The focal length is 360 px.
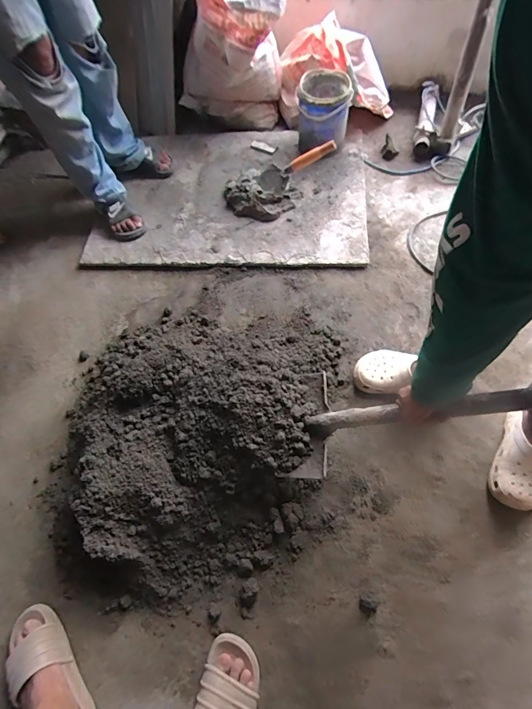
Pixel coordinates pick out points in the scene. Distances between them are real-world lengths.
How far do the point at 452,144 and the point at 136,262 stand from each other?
1.13 m

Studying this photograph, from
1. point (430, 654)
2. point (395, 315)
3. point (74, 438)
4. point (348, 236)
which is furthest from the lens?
point (348, 236)

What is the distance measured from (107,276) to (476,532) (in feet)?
3.94

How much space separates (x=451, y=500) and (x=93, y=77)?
55.62 inches

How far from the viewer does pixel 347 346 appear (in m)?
0.96

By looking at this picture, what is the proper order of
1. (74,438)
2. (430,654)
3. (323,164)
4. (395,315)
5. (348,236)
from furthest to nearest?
(323,164)
(348,236)
(395,315)
(74,438)
(430,654)

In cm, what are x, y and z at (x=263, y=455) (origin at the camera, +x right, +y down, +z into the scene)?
(-0.4, 20.0, 71.1)

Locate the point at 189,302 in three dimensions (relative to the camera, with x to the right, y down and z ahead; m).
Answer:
(-0.230, -0.158, 1.075)

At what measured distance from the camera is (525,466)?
0.75 meters

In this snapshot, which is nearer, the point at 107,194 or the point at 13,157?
the point at 107,194

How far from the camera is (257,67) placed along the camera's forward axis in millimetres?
1189

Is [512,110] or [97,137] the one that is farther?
[97,137]

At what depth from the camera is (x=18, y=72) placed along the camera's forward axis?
0.81 metres

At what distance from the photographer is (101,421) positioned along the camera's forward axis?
2.624ft

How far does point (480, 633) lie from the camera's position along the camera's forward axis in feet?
2.20

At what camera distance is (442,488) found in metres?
0.79

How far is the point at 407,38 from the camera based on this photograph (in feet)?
4.15

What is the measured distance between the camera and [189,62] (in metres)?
1.22

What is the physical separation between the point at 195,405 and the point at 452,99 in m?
1.20

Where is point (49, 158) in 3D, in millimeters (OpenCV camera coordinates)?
(-840, -760, 1383)

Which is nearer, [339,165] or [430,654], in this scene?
[430,654]

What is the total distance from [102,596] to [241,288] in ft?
2.69

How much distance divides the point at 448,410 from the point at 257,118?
4.228 ft
